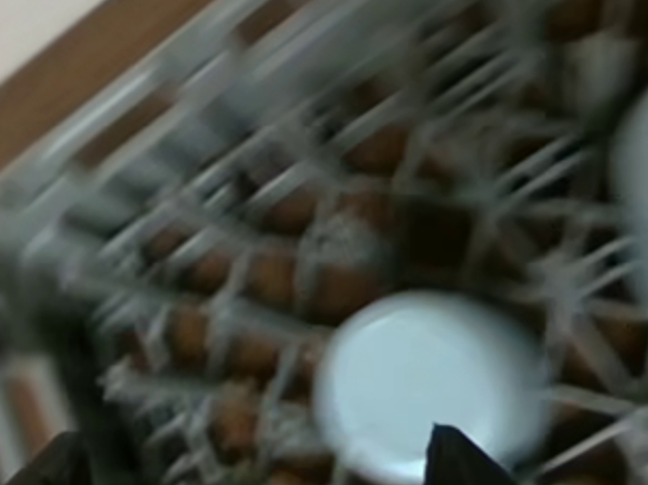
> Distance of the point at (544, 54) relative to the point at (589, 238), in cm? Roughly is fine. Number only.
9
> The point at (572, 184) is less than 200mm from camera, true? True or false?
false
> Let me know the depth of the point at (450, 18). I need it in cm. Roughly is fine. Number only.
34
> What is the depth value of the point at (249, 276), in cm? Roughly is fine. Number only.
35
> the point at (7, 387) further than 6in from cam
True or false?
true
